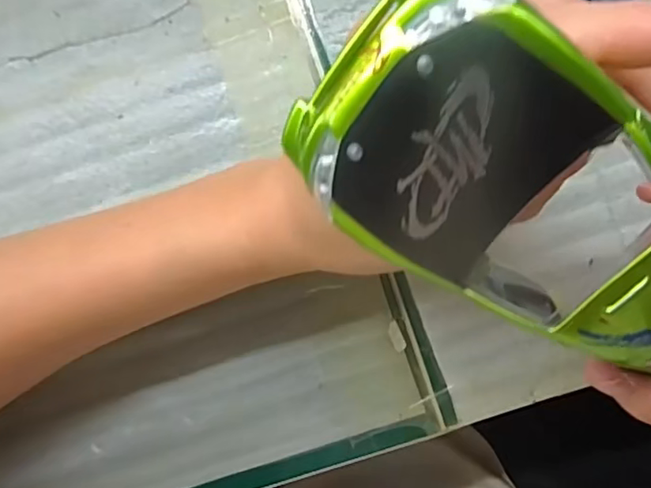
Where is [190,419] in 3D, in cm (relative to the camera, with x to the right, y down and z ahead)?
(-5.5, 7.6, 26.7)

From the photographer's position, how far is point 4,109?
27.3 centimetres

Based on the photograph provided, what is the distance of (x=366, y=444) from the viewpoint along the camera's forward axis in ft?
0.854

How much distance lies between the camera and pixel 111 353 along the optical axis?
26.8 cm

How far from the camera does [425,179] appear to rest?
0.326 ft

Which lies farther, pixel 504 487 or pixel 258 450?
pixel 504 487

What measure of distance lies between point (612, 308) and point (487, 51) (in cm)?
5.6

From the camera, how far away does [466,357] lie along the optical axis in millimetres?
245

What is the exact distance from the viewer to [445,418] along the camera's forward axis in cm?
25.0

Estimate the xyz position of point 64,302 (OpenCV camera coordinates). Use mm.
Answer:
(-78, 19, 204)

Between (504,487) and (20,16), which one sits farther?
(504,487)

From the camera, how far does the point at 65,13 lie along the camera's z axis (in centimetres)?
26.3

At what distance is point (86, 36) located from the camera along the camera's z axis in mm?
263

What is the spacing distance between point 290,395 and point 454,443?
169mm

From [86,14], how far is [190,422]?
171 mm

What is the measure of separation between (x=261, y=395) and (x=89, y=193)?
110mm

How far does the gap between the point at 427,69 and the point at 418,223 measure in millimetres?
27

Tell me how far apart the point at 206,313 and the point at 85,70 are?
0.359 ft

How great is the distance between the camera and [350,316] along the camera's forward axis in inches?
9.97

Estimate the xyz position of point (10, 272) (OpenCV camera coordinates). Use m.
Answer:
(-0.096, 0.010, 0.211)

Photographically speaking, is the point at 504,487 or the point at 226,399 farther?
the point at 504,487
